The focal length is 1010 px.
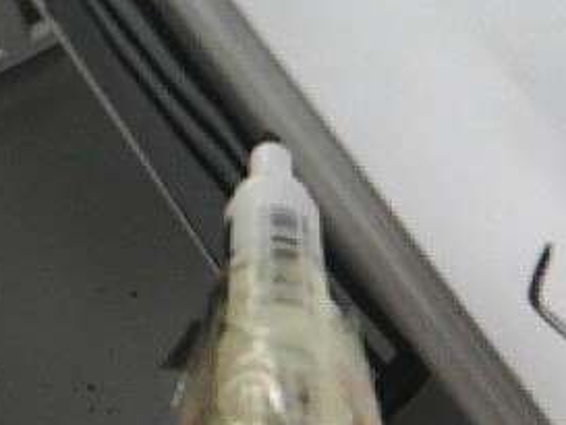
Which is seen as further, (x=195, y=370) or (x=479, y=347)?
(x=479, y=347)

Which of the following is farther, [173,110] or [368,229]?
[173,110]

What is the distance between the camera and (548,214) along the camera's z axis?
24.8cm

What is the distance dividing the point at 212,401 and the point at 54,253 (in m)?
1.077

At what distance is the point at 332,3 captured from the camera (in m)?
0.279

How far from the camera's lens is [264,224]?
14.1 cm

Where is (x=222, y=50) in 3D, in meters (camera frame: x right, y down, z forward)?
(-0.018, -0.048, 0.306)

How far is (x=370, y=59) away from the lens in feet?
0.902

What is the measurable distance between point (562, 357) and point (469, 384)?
0.028 metres

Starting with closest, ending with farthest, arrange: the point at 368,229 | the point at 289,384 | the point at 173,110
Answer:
the point at 289,384, the point at 368,229, the point at 173,110

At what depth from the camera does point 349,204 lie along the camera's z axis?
0.937ft

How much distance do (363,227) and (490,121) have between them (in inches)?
1.93

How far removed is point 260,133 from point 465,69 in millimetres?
74

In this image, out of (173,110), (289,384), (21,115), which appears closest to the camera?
(289,384)

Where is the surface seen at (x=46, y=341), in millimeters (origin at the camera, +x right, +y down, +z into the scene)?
(-264, 143, 1123)

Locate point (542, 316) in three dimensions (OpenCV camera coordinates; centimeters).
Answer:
(6.5, 2.6, 25.5)

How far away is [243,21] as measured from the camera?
303mm

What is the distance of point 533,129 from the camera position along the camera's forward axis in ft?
0.809

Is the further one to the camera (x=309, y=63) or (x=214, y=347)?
(x=309, y=63)

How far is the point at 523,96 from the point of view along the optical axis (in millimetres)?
247

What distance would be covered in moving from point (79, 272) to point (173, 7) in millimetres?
870

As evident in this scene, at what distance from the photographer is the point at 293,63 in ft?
0.963

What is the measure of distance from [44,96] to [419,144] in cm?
102.3
